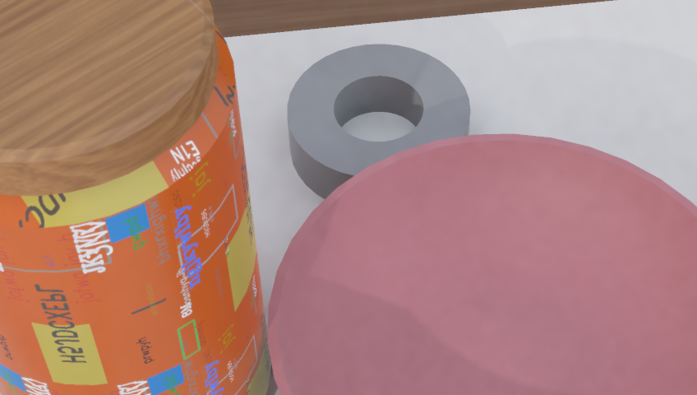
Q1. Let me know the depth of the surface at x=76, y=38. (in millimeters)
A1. about 300mm

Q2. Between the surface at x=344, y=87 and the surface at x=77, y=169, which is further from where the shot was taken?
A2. the surface at x=344, y=87

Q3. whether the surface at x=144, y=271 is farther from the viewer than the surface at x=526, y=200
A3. no

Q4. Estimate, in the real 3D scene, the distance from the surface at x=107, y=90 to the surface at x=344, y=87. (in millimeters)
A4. about 193mm

